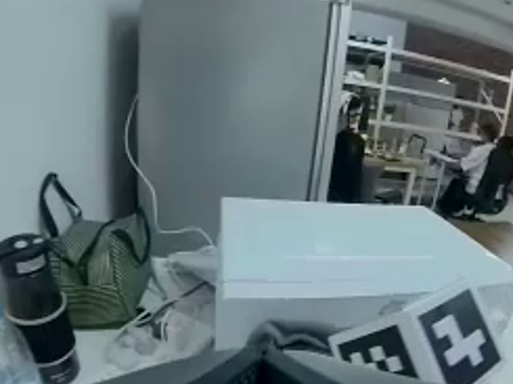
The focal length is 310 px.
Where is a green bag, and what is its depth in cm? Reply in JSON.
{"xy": [97, 263], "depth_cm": 51.0}
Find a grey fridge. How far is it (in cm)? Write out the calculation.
Position in the image: (237, 61)
Edges: (138, 99), (336, 123)
Apparent size = sqrt((336 - 138)^2 + (123 - 99)^2) = 199 px
True size ≈ 53.9 cm
Distance = focal length * true size / apparent size = 310 * 53.9 / 199 = 84.0 cm
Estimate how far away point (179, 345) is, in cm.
49.6
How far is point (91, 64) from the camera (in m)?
0.649
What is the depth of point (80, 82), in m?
0.610
